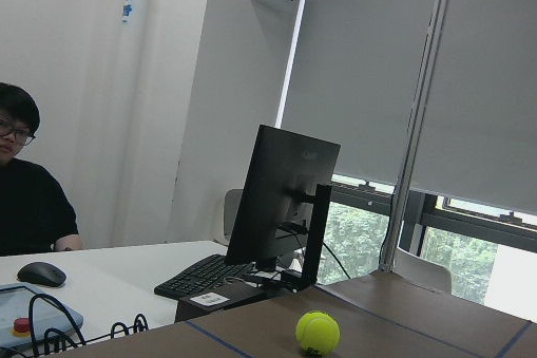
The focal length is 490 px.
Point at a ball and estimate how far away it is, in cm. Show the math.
Pixel: (318, 332)
Edges: (295, 333), (339, 333)
Apparent size = 339 − 295 = 44 px
Actual size ≈ 6.8 cm
Depth = focal length × actual size ÷ apparent size = 490 × 6.8 ÷ 44 = 75.7 cm
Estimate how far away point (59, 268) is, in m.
1.249
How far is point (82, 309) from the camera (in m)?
1.028
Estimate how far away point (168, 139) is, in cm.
239.6
